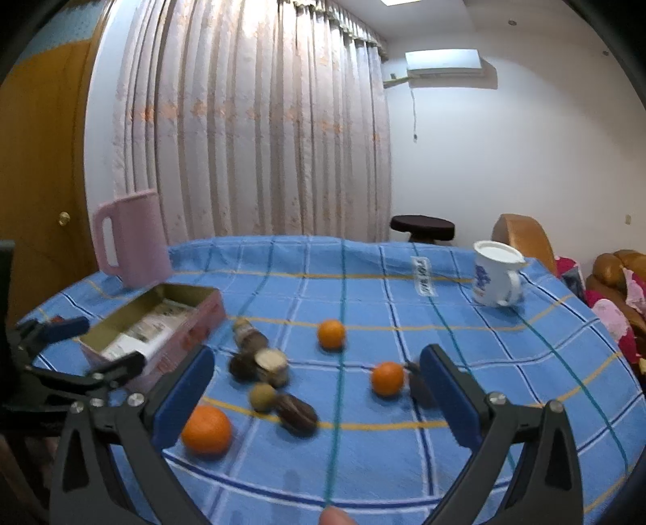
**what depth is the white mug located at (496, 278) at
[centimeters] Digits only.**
32.9

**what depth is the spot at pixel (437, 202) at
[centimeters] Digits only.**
227.9

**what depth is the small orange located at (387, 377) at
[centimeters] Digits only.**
21.0

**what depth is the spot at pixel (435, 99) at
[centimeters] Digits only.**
183.7

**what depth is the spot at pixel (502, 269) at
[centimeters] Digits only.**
31.7

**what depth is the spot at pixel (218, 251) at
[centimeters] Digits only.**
54.9

